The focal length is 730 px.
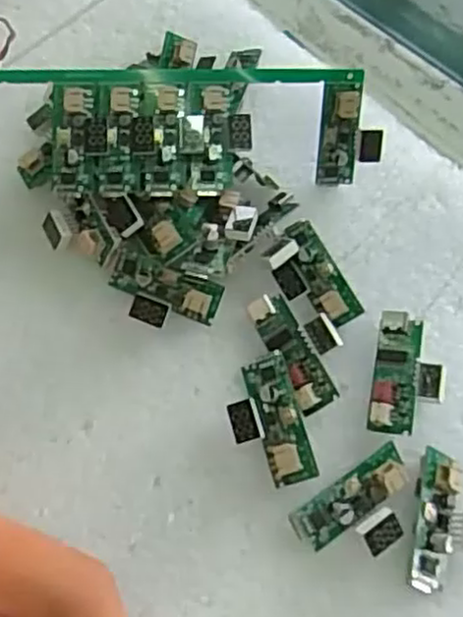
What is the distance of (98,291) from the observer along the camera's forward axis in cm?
24.7

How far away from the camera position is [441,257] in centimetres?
26.9

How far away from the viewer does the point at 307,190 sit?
0.269 metres

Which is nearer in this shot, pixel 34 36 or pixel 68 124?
pixel 68 124

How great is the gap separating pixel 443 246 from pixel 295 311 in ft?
0.215

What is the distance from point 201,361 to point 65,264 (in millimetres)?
57

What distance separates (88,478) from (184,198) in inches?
3.71

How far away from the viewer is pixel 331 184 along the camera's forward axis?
0.886 feet

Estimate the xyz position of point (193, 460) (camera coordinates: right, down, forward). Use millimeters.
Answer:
(-12, 45, 233)

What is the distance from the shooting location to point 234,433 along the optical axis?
23.1 cm

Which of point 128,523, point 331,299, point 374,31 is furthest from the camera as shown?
point 374,31

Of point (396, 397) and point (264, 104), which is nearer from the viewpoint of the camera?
point (396, 397)

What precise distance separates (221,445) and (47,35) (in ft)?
0.575

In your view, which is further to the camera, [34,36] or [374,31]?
[374,31]

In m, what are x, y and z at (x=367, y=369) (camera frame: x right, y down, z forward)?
(0.045, 0.019, 0.253)

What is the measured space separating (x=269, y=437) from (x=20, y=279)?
0.098 metres

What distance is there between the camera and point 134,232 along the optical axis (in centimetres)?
24.1

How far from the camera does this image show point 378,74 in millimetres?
333

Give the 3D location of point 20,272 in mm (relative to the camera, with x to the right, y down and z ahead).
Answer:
(-73, -12, 249)

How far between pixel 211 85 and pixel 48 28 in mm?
90

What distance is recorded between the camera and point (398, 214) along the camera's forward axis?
0.273 m

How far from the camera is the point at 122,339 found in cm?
24.2

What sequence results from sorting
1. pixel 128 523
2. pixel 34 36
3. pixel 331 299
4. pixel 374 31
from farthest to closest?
pixel 374 31 → pixel 34 36 → pixel 331 299 → pixel 128 523
